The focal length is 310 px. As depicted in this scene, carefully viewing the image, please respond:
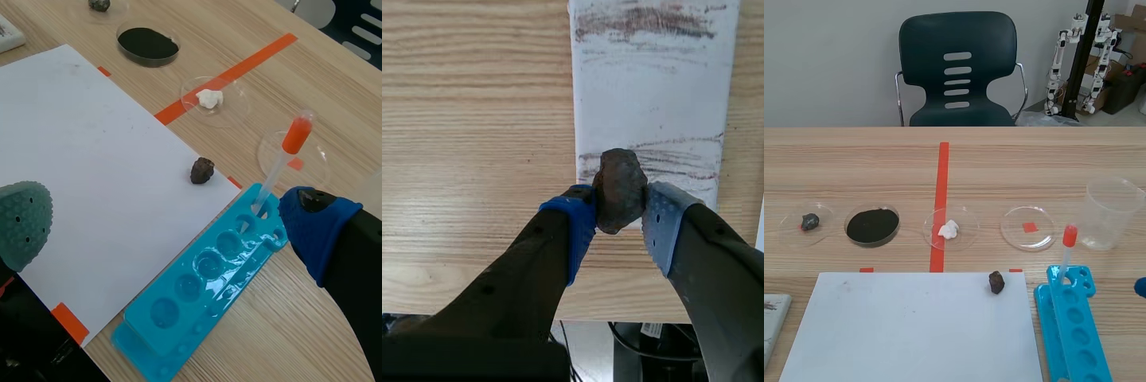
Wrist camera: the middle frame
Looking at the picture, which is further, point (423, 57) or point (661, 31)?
point (423, 57)

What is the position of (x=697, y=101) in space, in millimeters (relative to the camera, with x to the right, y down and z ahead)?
(48, -34, 118)

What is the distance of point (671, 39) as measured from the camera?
0.365 ft

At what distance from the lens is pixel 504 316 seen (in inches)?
2.79

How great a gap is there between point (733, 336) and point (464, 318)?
0.234ft

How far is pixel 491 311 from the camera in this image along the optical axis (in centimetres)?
7.1

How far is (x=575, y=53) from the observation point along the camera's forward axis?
0.386 ft

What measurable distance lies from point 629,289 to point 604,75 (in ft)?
0.358

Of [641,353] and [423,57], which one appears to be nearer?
[423,57]

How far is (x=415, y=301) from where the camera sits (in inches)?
7.19

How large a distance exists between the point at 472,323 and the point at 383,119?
12.1 centimetres

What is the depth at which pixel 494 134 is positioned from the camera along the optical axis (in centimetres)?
14.5

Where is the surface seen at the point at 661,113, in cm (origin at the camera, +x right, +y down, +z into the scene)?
(3.5, -3.0, 12.0)

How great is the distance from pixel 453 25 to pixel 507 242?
0.331 feet

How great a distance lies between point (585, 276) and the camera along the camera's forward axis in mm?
165

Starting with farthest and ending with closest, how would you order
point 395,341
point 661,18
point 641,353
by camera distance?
point 641,353, point 661,18, point 395,341

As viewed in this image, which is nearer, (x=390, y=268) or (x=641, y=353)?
(x=390, y=268)

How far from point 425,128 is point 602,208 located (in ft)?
0.292

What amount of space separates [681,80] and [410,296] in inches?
7.09

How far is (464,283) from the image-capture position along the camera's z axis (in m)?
0.174

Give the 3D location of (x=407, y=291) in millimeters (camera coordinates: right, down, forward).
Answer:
(-94, 57, 181)

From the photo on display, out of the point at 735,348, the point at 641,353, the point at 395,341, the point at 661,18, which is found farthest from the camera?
the point at 641,353

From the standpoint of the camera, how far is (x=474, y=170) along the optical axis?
5.97 inches
